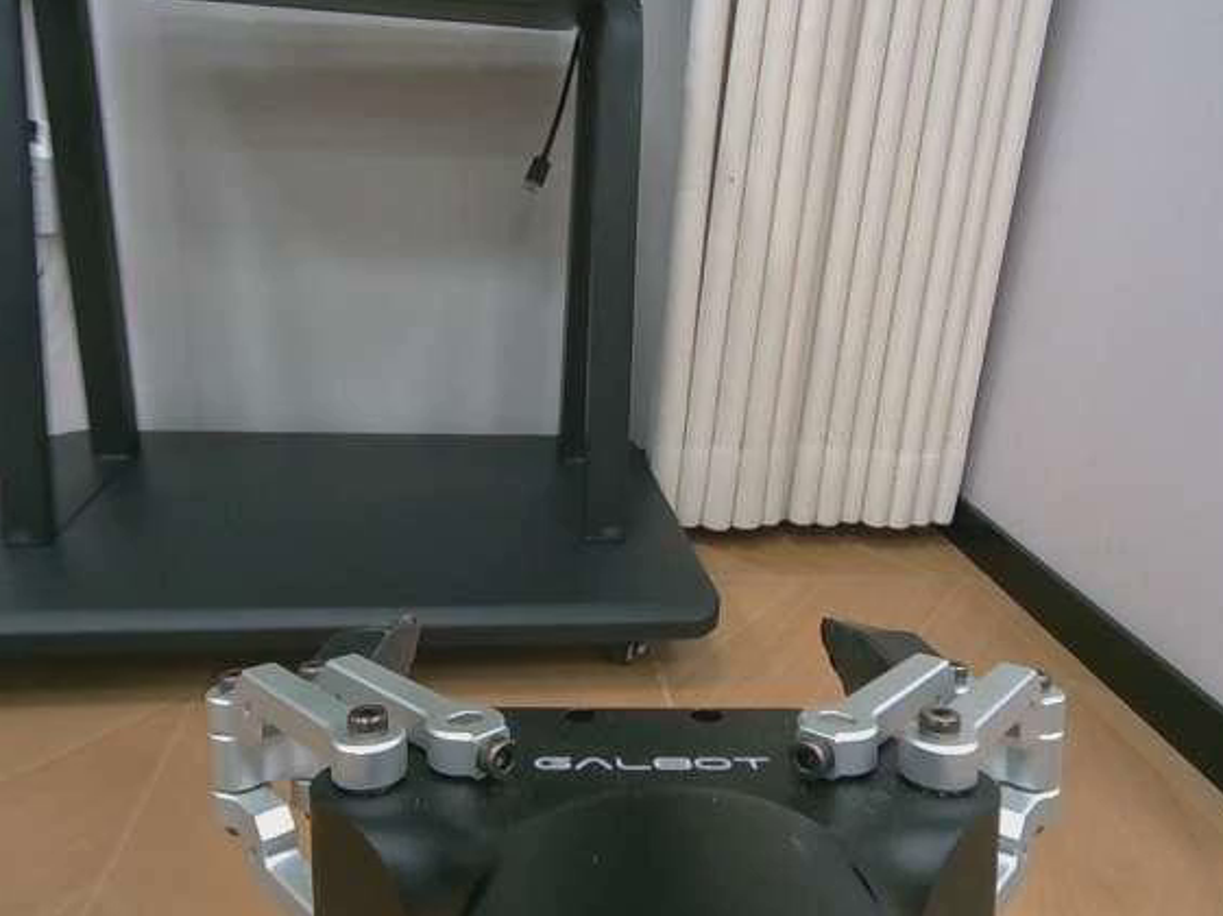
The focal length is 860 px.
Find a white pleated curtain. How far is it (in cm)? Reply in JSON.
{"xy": [853, 214], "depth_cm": 91.4}
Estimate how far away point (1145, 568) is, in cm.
78.4
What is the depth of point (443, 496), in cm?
90.6
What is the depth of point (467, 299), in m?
1.06
